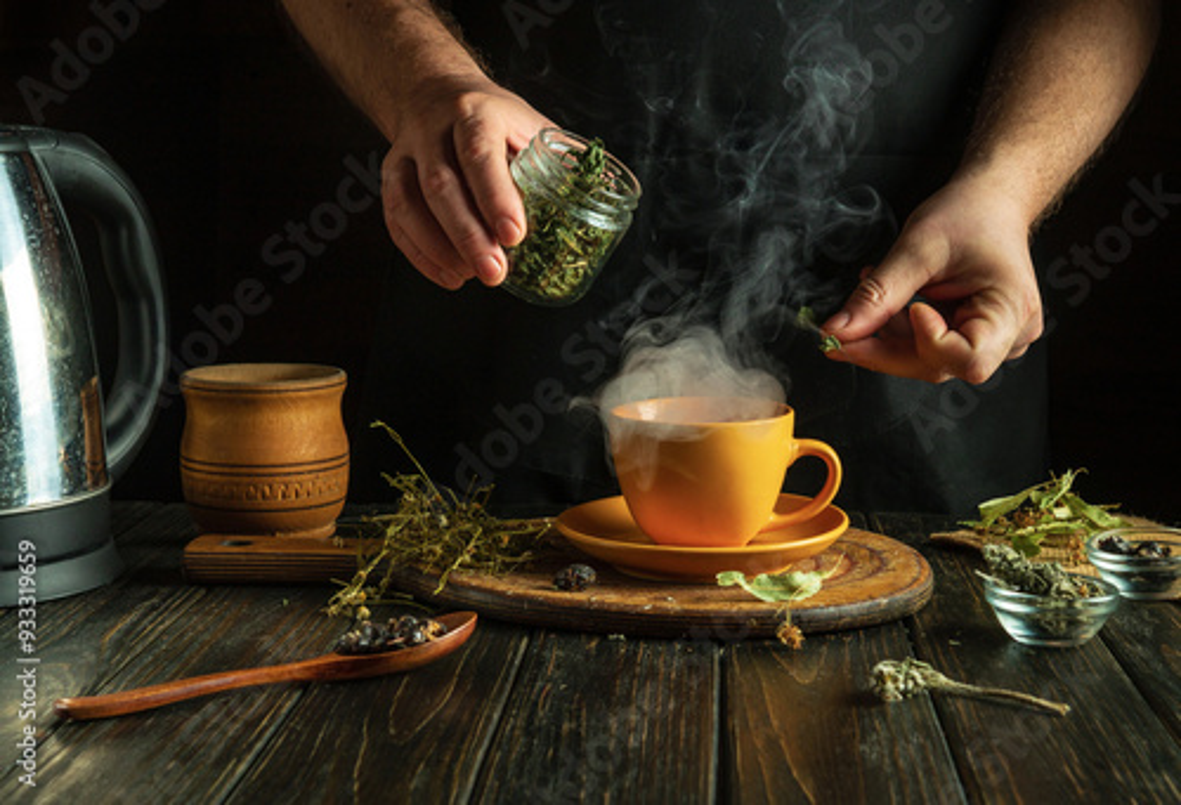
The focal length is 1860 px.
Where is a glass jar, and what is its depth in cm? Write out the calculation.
Position in the image: (568, 216)
Opposite edges: (546, 303), (584, 138)
Span in pixels = √((584 - 546)² + (303 - 138)²) = 169 px
True span ≈ 8.6 cm
Depth = focal length · true span / span in pixels = 1860 · 8.6 / 169 = 94.7 cm
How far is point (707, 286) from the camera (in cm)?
124.3
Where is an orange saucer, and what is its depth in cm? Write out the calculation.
Position in the image: (695, 563)
Opposite edges: (558, 529), (834, 541)
Span in pixels = √((834 - 558)² + (541 - 529)²) = 276 px
True span ≈ 14.1 cm
Depth = focal length · true span / span in pixels = 1860 · 14.1 / 276 = 95.0 cm
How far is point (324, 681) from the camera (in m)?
0.841
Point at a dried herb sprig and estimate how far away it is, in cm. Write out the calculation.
Position in the image: (433, 539)
Opposite edges: (329, 600), (546, 520)
Span in pixels = √((546 - 329)² + (600 - 520)²) = 231 px
True span ≈ 12.5 cm
Depth = focal length · true span / span in pixels = 1860 · 12.5 / 231 = 100.6 cm
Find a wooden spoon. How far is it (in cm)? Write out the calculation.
Position in the image: (272, 673)
Opposite edges: (55, 711), (471, 631)
Span in pixels = √((471 - 55)² + (711 - 631)²) = 424 px
True span ≈ 19.1 cm
Depth = focal length · true span / span in pixels = 1860 · 19.1 / 424 = 83.8 cm
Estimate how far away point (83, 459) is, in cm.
98.0
